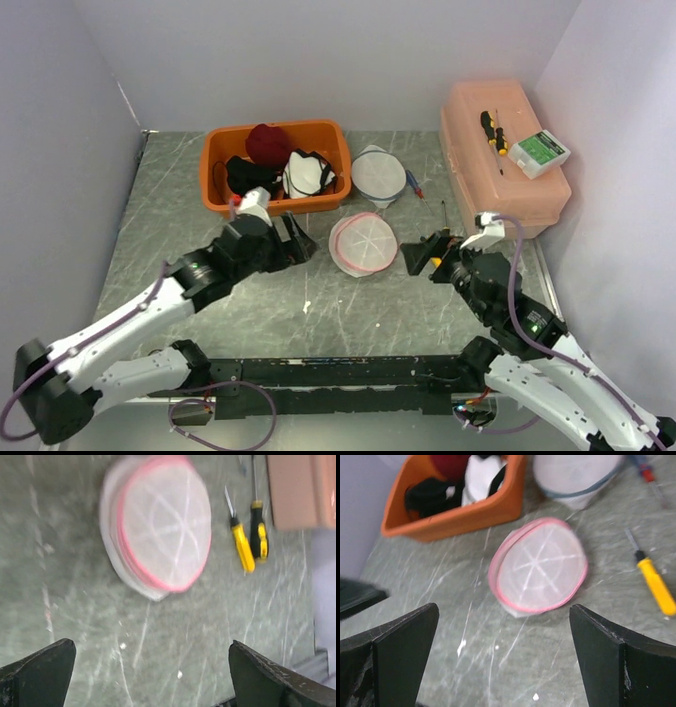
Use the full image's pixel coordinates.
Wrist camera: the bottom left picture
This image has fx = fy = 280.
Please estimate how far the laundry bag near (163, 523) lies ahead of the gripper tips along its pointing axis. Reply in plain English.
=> Roughly 8.0 inches ahead of the tips.
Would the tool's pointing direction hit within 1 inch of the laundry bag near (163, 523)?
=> No
